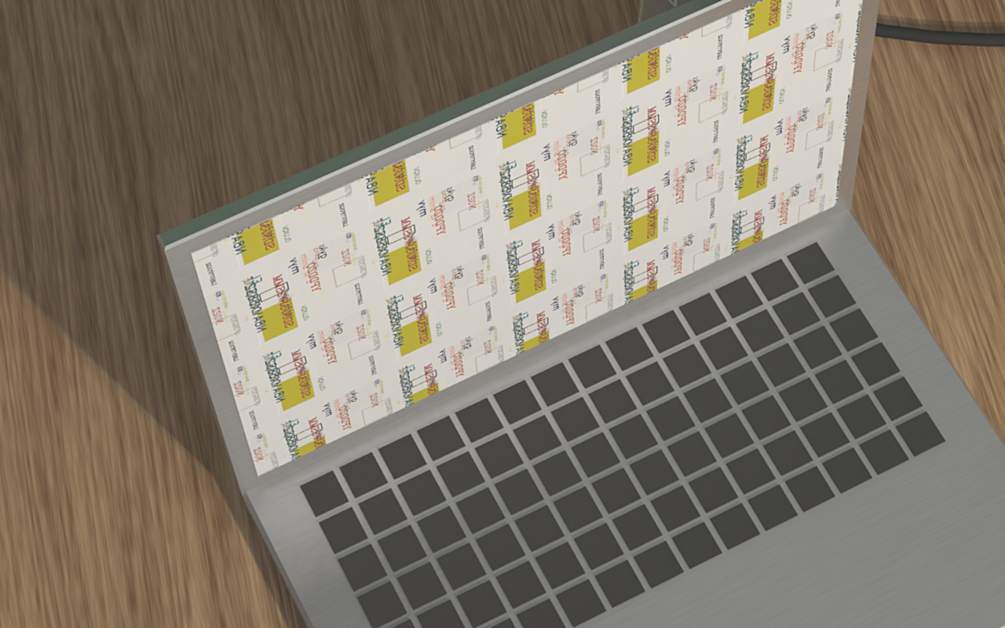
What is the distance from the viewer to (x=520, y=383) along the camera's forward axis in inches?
39.46

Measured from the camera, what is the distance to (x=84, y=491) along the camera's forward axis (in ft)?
3.251

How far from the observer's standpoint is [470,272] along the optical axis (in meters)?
0.929

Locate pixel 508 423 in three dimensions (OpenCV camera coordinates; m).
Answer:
(0.003, 0.049, 0.995)

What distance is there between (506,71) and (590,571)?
0.260m

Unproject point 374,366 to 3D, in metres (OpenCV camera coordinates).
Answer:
(-0.054, 0.022, 0.950)

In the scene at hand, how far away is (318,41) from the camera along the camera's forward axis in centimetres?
109.2

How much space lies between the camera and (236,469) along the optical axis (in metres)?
0.962

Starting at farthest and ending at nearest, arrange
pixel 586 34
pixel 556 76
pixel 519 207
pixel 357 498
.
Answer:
pixel 586 34 > pixel 357 498 > pixel 519 207 > pixel 556 76

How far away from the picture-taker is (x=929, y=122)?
1.078 meters

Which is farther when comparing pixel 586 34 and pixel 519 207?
pixel 586 34

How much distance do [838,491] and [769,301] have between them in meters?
0.096

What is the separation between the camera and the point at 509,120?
86.0 cm

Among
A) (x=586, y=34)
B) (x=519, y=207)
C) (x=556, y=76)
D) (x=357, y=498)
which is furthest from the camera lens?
(x=586, y=34)

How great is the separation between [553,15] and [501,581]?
11.66 inches

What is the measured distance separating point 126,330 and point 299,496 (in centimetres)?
11.9

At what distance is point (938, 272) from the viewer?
1044mm

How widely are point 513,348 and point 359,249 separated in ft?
0.448

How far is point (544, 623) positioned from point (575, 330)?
0.448 feet

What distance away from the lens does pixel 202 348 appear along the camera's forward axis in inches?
34.64

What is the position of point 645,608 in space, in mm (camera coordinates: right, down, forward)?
(61, 126, 959)

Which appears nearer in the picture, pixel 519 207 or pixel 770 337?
pixel 519 207

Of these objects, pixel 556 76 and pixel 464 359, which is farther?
pixel 464 359
